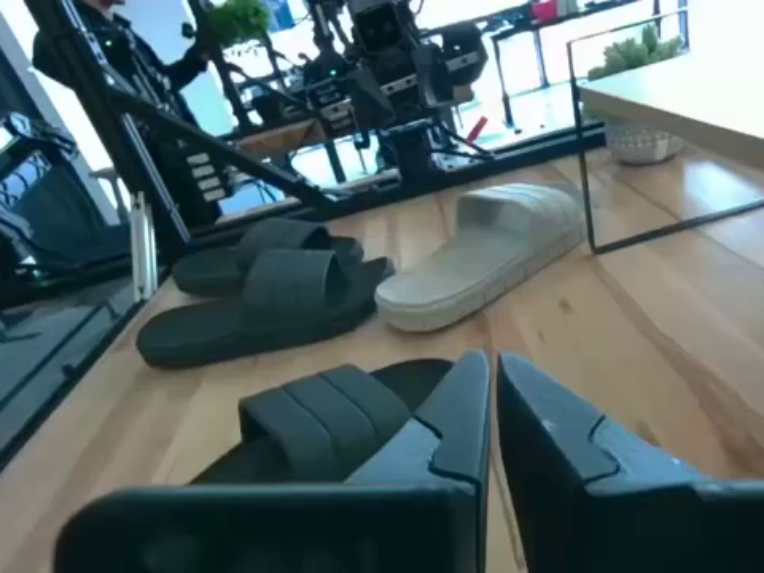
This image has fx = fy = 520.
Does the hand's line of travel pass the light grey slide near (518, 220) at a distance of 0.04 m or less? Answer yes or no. no
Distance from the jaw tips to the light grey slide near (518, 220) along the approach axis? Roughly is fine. approximately 0.37 m
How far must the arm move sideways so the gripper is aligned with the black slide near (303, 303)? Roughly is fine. left by 0.14 m
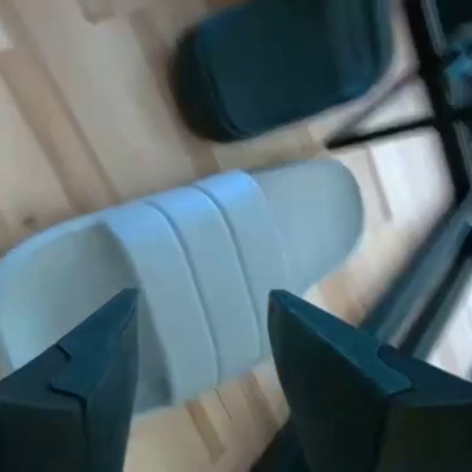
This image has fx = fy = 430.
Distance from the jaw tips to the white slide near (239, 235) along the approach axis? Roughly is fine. approximately 0.10 m
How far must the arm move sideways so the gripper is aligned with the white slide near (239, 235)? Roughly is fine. right by 0.02 m
